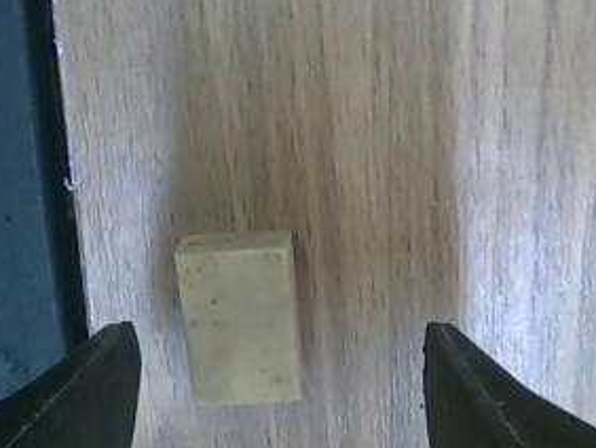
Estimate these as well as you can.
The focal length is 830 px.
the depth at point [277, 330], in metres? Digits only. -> 0.160
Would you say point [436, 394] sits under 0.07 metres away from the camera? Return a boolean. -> False
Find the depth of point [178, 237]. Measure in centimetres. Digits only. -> 16.9
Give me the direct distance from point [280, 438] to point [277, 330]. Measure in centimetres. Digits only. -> 3.4
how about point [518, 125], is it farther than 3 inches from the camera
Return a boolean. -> True
